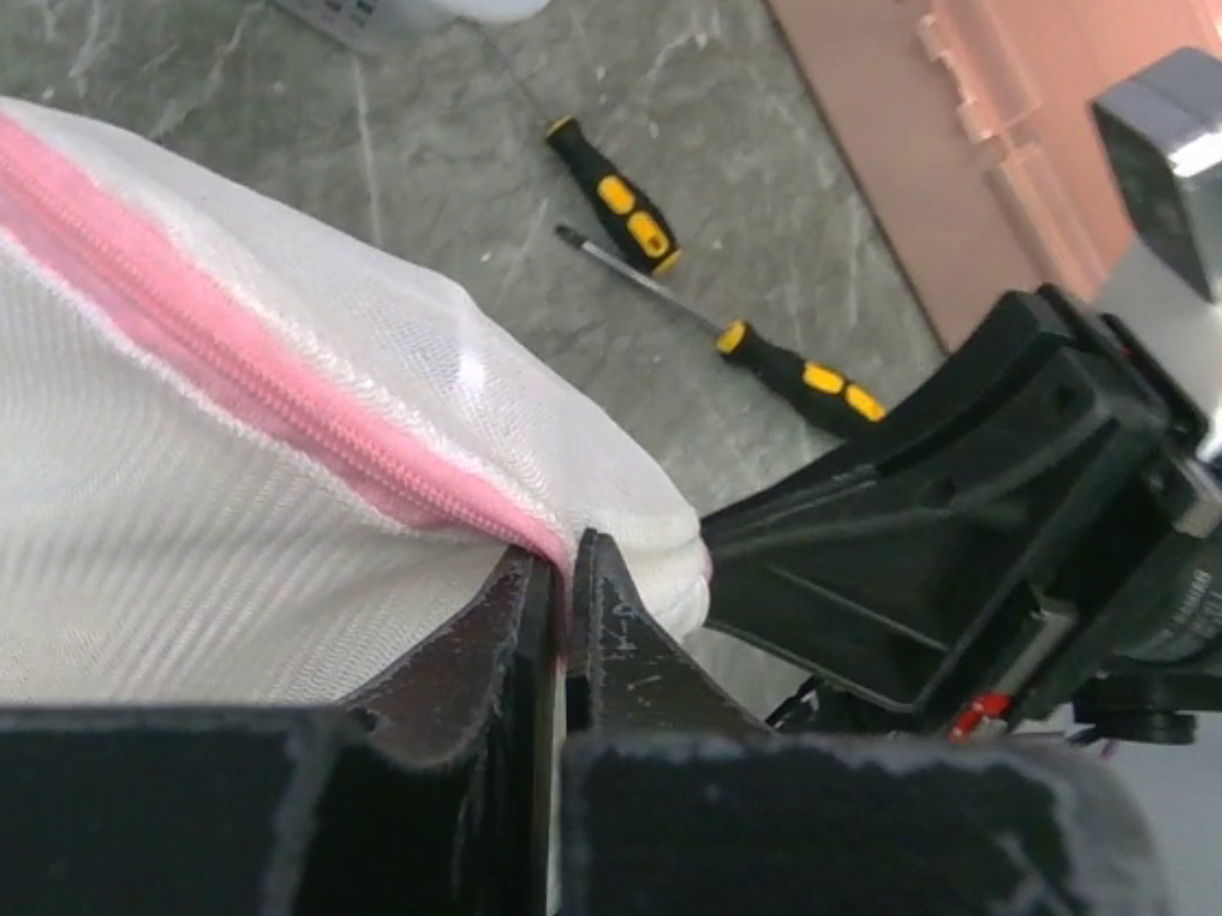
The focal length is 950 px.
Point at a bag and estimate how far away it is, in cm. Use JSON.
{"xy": [193, 444], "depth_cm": 13.2}
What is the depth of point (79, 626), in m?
0.137
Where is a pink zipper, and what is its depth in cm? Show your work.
Position in the image: (101, 248)
Opposite edges: (189, 383), (247, 309)
Span in pixels = √((247 − 189)² + (383 − 309)²) = 94 px
True span ≈ 1.3 cm
Distance = focal length × true span ÷ span in pixels = 950 × 1.3 ÷ 94 = 13.1 cm
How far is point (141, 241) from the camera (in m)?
0.126
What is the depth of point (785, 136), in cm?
53.9
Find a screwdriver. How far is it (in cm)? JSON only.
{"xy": [836, 405], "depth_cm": 47.8}
